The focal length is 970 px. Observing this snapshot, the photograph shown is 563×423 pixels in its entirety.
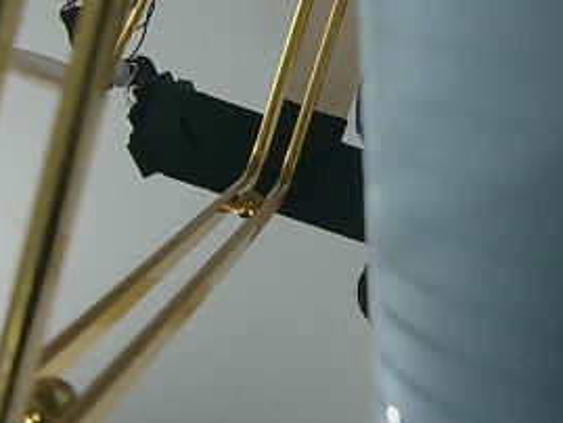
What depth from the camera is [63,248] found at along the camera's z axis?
96mm

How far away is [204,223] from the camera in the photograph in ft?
0.750

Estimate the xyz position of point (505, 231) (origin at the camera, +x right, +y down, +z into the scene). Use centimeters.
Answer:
(3.3, 0.3, 14.1)

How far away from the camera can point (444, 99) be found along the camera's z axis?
0.143 meters

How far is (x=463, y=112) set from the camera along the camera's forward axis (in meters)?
0.140

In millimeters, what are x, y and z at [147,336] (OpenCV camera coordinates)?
(-21, 19, 161)

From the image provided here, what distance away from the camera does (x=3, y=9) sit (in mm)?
92

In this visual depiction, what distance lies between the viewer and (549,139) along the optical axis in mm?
133

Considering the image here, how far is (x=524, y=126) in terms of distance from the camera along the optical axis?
0.134 meters

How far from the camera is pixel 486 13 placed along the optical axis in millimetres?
133

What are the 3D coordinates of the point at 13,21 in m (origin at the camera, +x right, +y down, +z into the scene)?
(-0.025, -0.018, 0.093)

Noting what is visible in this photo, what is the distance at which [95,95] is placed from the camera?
0.305 ft
